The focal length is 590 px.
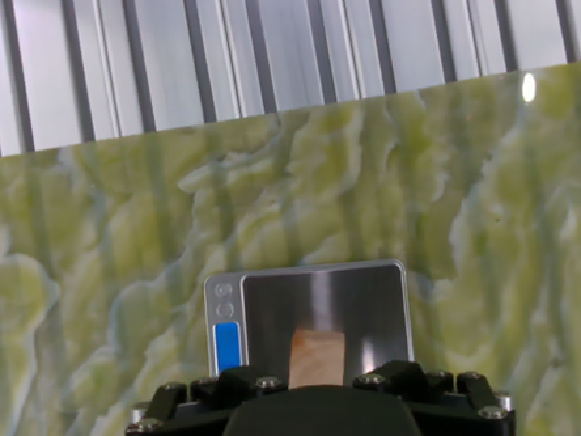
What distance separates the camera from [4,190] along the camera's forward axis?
0.390 meters

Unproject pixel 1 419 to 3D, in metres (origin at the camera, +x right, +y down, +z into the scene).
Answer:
(-0.182, 0.127, 0.385)

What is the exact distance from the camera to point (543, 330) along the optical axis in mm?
364

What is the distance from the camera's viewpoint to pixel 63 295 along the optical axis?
0.385 m

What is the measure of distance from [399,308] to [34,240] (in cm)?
23.5

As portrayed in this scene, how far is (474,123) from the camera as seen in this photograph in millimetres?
372

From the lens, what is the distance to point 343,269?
1.181ft

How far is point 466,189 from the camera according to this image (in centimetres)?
37.1

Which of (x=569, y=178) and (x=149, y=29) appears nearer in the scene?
(x=569, y=178)

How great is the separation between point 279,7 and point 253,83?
5.2cm

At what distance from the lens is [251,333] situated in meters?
0.361

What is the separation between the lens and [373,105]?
377 mm

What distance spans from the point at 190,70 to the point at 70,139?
0.292 feet

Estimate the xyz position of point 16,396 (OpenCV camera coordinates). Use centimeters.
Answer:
(-17.3, 11.3, 38.5)

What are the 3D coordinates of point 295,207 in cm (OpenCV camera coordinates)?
(0.3, -0.7, 37.7)

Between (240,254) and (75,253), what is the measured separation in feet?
0.344

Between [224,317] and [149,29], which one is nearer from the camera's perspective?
[224,317]

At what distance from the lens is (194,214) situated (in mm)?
382

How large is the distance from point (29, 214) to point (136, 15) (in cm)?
14.5

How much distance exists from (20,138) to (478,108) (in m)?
0.294
